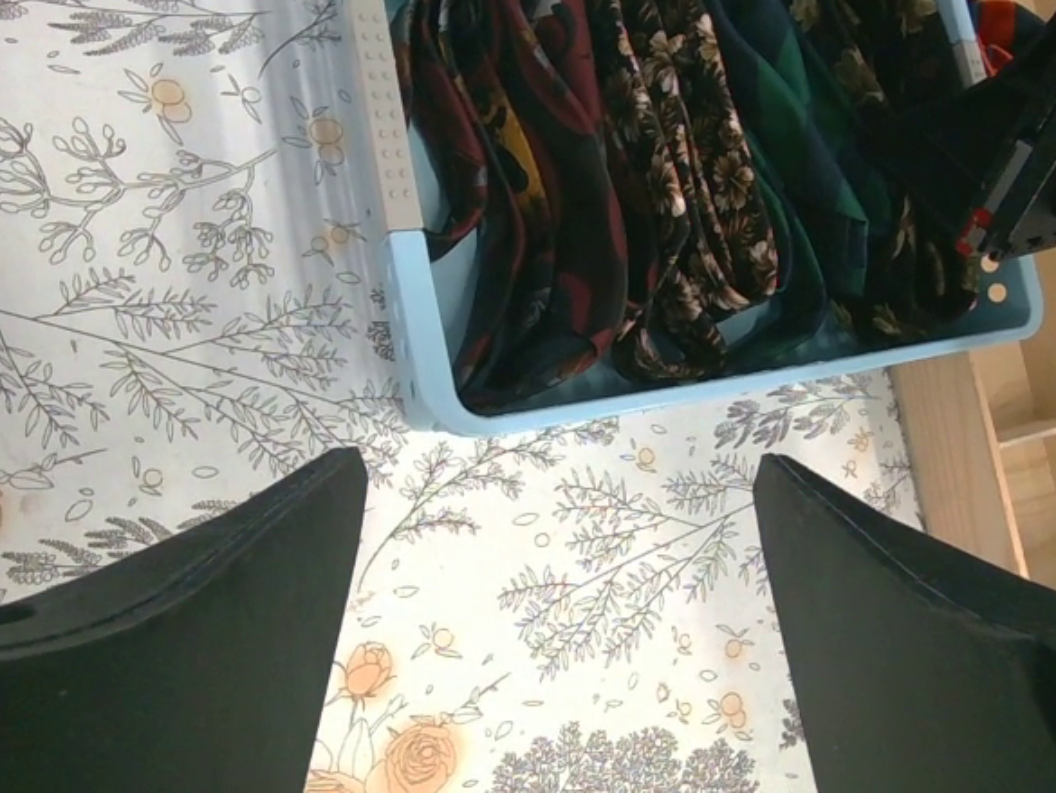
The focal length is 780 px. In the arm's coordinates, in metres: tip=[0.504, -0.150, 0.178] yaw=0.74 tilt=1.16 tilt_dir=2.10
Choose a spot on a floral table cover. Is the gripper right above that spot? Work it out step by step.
Floral table cover: pixel (100, 349)
Going straight down, the gripper lands at: (375, 508)
Offset right in the picture: about -0.098 m
Offset up in the picture: about 0.050 m
Picture right, in the arm's axes = (cos(yaw), sin(yaw)) = (cos(0.74), sin(0.74)) = (0.738, 0.674)
Picture up, in the arm's axes = (-sin(yaw), cos(yaw)) = (-0.674, 0.738)
Move = offset right * picture right + offset up * picture up = -0.098 * (0.738, 0.674) + 0.050 * (-0.674, 0.738) = (-0.106, -0.029) m
New position = tip + move = (0.504, -0.150) + (-0.106, -0.029) = (0.398, -0.179) m
Distance to move = sqrt((-0.106)^2 + (-0.029)^2) = 0.110 m
Lined up (within 0.02 m)? 0.110 >= 0.02, so no
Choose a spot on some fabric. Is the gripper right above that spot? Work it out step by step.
Fabric: pixel (499, 74)
Going straight down, the gripper lands at: (375, 508)
Offset right in the picture: about 0.026 m
Offset up in the picture: about 0.165 m
Picture right, in the arm's axes = (cos(yaw), sin(yaw)) = (cos(0.74), sin(0.74)) = (0.738, 0.674)
Picture up, in the arm's axes = (-sin(yaw), cos(yaw)) = (-0.674, 0.738)
Move = offset right * picture right + offset up * picture up = 0.026 * (0.738, 0.674) + 0.165 * (-0.674, 0.738) = (-0.092, 0.139) m
New position = tip + move = (0.504, -0.150) + (-0.092, 0.139) = (0.412, -0.011) m
Distance to move = sqrt((-0.092)^2 + 0.139^2) = 0.167 m
Lined up (within 0.02 m)? 0.167 >= 0.02, so no
